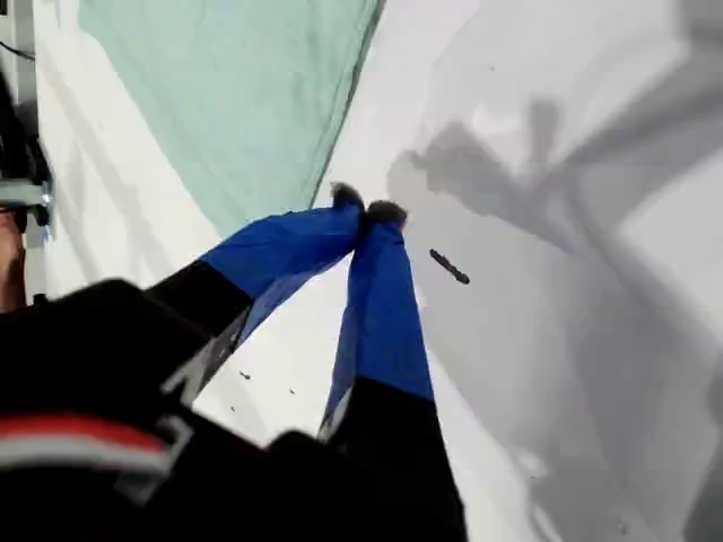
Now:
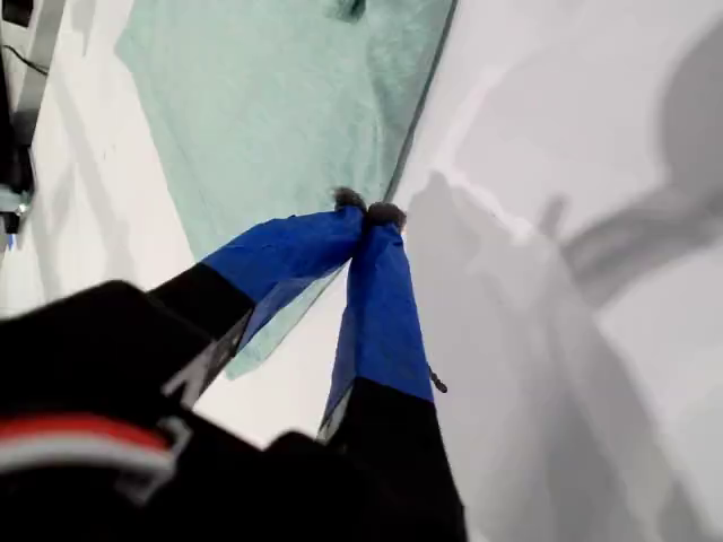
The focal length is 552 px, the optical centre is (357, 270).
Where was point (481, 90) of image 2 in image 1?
out of view
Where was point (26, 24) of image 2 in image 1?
[6, 11]
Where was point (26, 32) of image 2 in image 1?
[7, 19]
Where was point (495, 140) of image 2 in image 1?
out of view
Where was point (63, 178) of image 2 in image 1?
[73, 160]
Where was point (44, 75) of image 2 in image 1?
[32, 60]
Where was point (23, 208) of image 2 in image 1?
[47, 198]
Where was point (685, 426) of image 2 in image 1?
out of view
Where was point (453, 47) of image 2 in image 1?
out of view
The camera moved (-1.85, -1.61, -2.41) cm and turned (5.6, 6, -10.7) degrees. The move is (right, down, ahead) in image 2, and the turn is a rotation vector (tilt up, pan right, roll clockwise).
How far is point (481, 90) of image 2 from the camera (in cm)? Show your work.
Same point in image 1: out of view, so can't triangulate
Depth by eye ~ 20.0 cm
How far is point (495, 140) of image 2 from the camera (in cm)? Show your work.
Same point in image 1: out of view, so can't triangulate
Depth by eye ~ 19.5 cm
